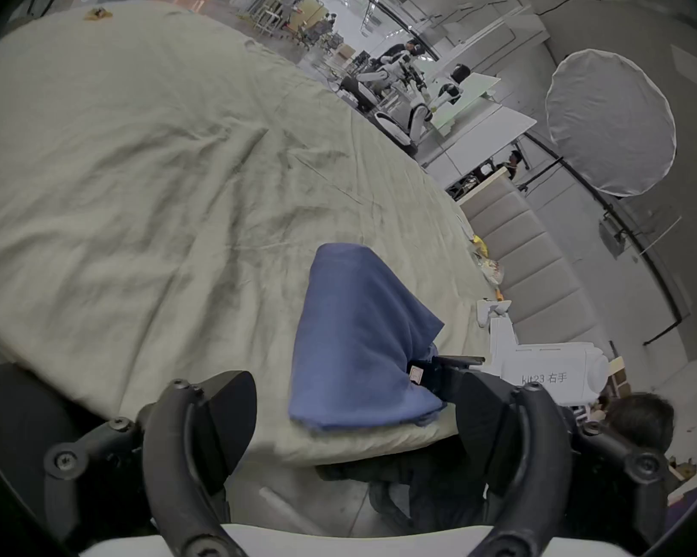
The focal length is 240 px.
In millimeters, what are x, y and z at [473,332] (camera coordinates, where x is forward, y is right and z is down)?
(513, 290, 131)

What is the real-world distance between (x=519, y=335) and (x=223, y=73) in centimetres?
124.3

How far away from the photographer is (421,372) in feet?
0.90

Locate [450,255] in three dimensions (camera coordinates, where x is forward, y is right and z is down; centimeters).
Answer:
(67.0, 29.8, -6.6)

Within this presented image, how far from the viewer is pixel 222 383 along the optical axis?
81 millimetres

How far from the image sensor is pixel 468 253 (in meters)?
0.83

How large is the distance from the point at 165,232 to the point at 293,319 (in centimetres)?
13.2

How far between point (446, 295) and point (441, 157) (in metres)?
3.50

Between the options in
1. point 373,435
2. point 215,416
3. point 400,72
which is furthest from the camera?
point 400,72

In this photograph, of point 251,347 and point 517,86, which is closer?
point 251,347

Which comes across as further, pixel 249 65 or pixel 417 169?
pixel 417 169

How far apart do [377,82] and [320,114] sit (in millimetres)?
3781

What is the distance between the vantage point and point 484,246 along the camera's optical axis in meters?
1.03

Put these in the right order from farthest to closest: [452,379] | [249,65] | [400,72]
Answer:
1. [400,72]
2. [249,65]
3. [452,379]

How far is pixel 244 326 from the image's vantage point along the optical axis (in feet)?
0.57

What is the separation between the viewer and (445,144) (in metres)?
3.27

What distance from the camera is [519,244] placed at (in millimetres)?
934

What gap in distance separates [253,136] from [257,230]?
0.574 feet

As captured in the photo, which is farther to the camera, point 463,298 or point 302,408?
point 463,298

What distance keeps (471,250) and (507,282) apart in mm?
250

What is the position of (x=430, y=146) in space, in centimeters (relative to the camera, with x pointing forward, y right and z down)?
(360.2, 140.2, -225.9)

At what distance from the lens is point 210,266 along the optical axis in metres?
0.18

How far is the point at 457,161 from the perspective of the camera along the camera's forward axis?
9.249 feet
